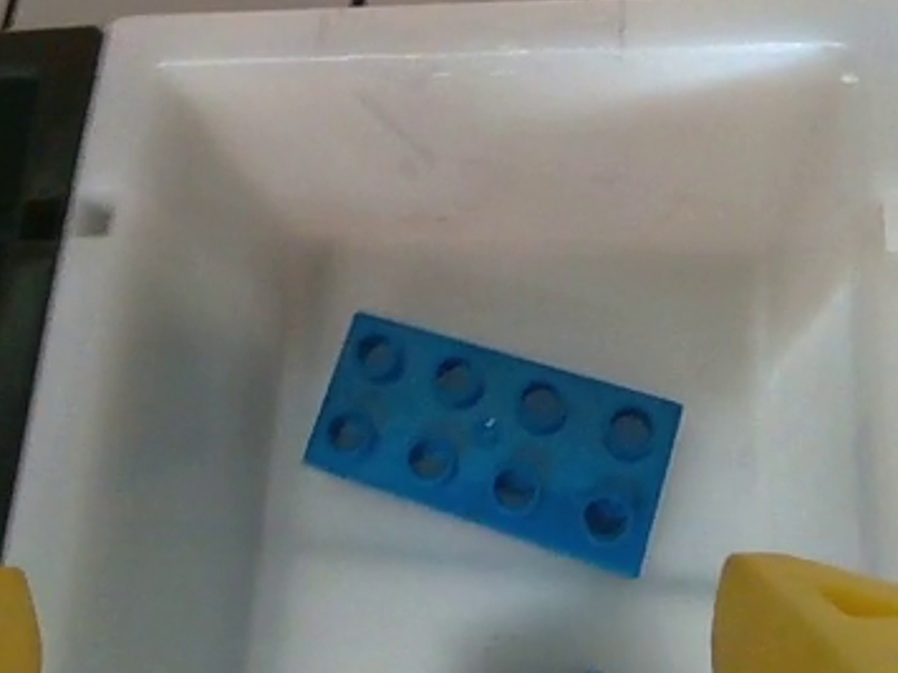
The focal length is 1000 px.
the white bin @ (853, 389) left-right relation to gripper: Right.
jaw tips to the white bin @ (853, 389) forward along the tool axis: 0.036 m.
